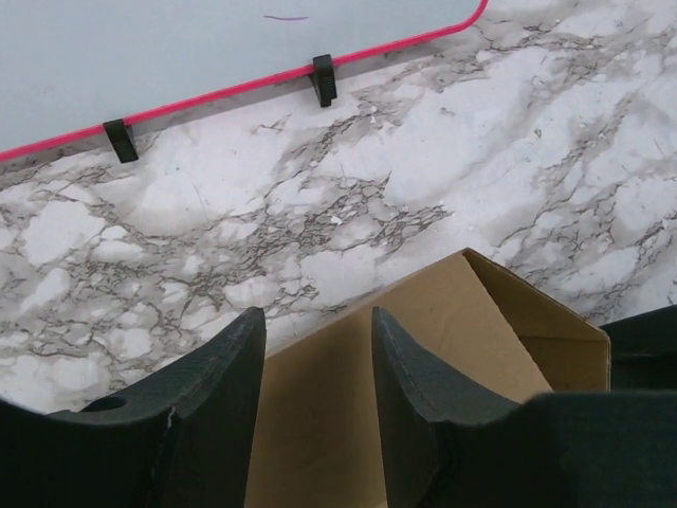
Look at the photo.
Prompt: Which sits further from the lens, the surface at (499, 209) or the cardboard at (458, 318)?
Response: the surface at (499, 209)

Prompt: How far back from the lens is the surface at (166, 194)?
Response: 0.341 metres

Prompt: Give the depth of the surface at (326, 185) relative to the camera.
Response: 0.354 metres

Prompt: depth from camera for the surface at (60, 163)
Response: 0.335 metres

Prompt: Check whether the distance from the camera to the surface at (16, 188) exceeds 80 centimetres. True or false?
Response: false

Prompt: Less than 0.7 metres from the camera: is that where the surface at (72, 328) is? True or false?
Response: true

